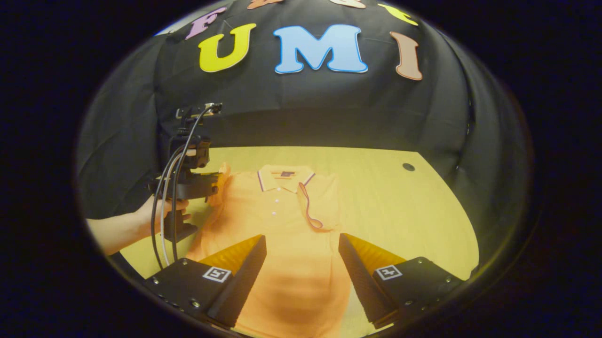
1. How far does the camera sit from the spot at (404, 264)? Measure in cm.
6.5 centimetres
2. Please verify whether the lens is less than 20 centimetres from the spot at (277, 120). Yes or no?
no
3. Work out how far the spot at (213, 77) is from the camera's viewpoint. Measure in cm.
45.2 centimetres
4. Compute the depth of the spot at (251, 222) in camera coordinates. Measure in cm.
30.8 centimetres
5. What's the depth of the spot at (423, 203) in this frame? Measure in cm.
31.4 centimetres
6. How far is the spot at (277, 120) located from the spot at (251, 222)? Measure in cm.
44.1 centimetres
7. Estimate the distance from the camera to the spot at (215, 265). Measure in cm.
7.7 centimetres
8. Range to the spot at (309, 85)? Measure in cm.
47.0 centimetres
